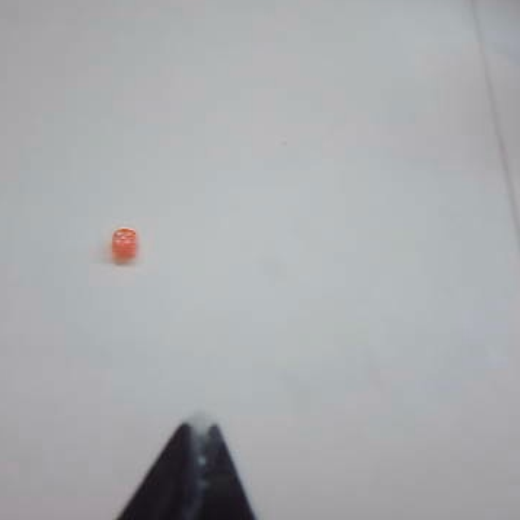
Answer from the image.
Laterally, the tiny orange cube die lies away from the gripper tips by 6.8 cm to the left.
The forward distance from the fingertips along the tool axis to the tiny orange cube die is 21.6 cm.
